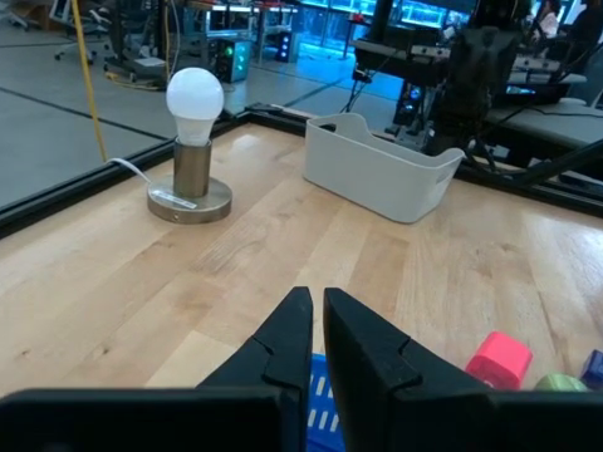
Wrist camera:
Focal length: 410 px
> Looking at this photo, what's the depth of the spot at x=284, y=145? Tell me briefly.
73 cm from the camera.
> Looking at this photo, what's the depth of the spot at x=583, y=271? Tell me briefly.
51 cm from the camera.
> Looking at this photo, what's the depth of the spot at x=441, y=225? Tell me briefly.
56 cm from the camera.
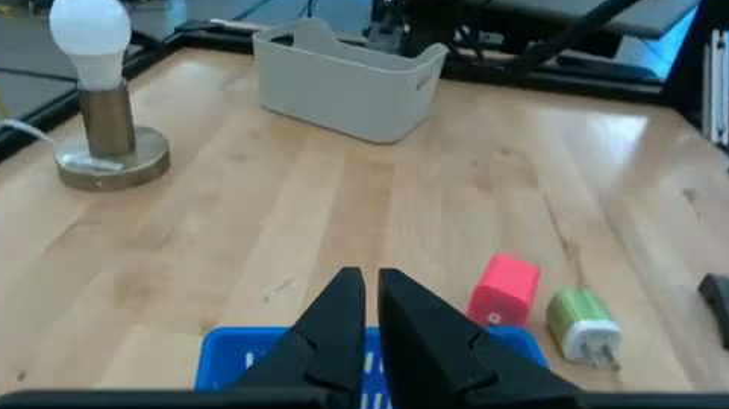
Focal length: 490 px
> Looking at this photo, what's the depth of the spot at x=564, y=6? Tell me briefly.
92 cm from the camera.
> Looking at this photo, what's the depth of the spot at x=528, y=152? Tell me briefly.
55 cm from the camera.
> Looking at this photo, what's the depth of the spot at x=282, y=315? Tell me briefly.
31 cm from the camera.
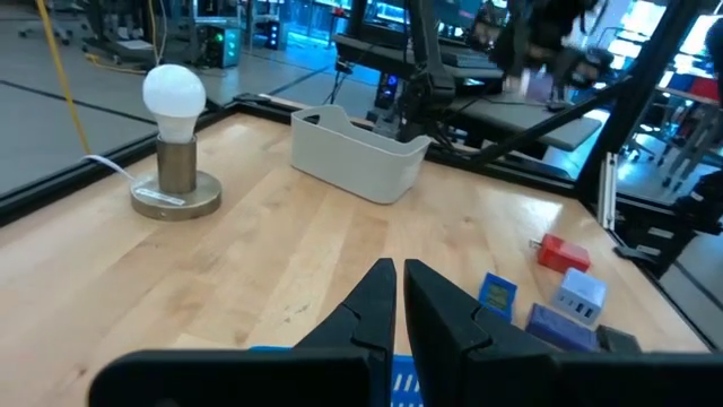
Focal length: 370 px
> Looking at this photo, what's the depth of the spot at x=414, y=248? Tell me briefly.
46 cm from the camera.
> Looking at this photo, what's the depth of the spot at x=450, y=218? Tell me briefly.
55 cm from the camera.
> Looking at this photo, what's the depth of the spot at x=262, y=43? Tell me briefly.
496 cm from the camera.
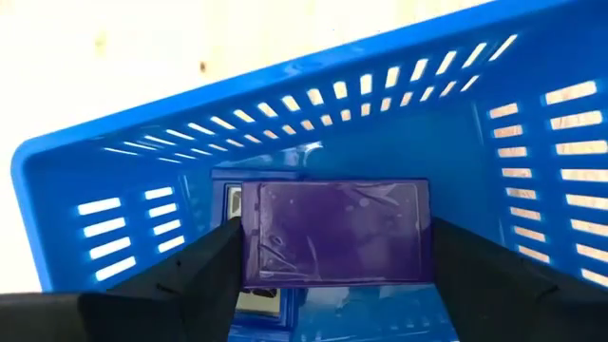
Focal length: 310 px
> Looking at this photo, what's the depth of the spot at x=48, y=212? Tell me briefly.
9 cm from the camera.
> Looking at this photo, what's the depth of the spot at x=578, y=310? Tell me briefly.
5 cm from the camera.
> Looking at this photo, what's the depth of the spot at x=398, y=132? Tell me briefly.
12 cm from the camera.
